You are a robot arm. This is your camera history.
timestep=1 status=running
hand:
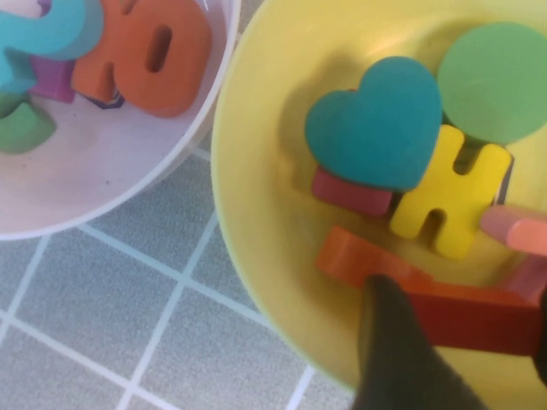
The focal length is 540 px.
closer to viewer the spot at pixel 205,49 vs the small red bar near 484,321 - The small red bar near 484,321
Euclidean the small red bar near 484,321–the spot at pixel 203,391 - 93 millimeters
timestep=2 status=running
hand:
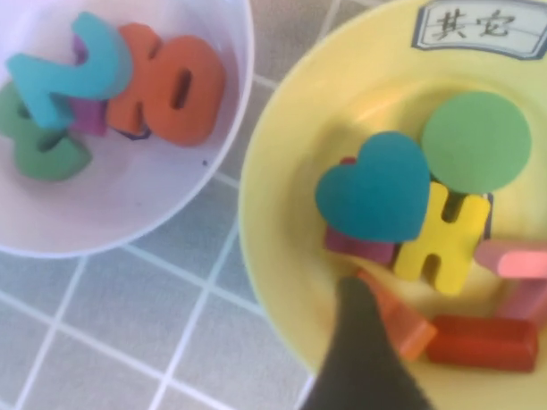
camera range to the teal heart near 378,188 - 169 millimeters
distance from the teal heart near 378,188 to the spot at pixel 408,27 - 48 millimeters
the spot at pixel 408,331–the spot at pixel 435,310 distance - 25 millimeters
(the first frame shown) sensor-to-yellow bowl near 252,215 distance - 142 millimeters
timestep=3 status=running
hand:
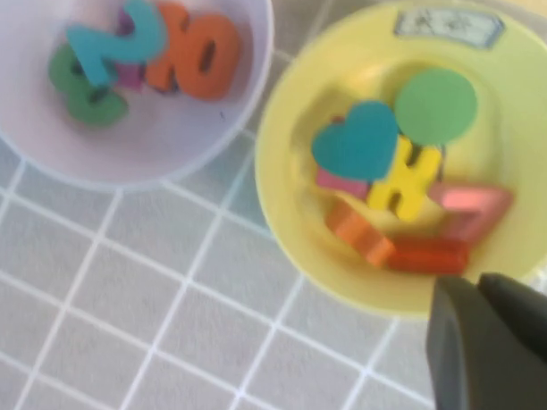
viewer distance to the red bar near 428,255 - 228 millimeters
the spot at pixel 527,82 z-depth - 216 millimeters
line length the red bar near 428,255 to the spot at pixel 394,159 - 43 millimeters
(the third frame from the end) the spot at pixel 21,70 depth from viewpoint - 163 millimeters
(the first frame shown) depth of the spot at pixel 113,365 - 176 millimeters
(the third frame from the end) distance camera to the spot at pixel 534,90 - 152 millimeters
